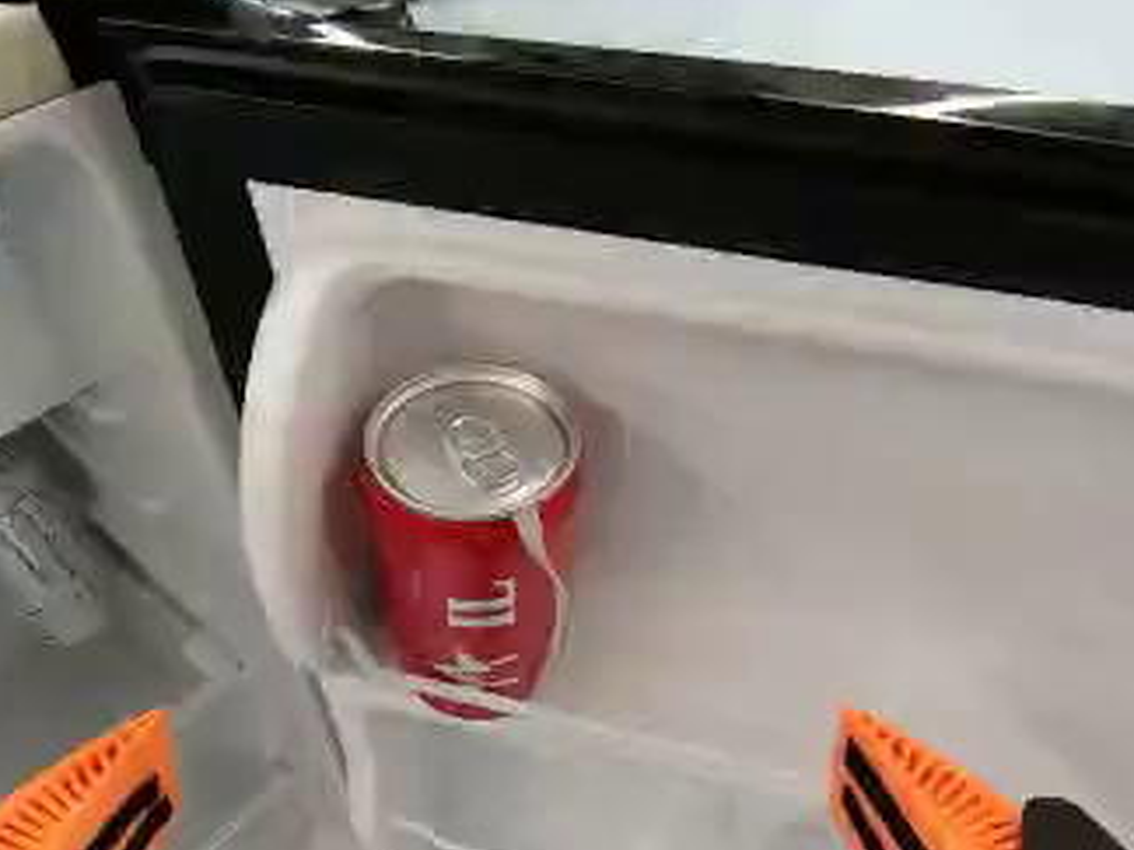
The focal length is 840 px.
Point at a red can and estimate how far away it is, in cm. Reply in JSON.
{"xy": [474, 554], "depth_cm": 20.2}
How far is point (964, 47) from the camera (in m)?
2.053
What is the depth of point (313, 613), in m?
0.230
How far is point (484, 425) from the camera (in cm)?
21.2
